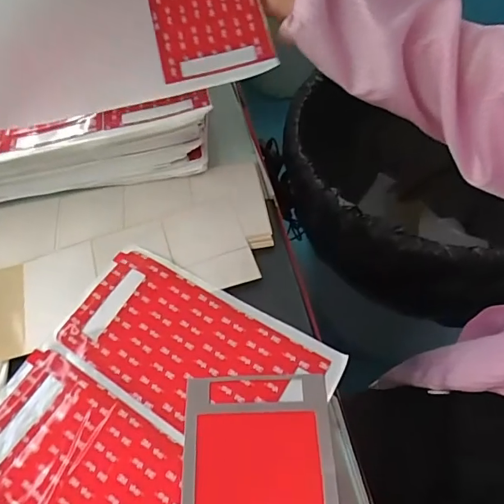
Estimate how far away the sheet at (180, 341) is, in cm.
35.1
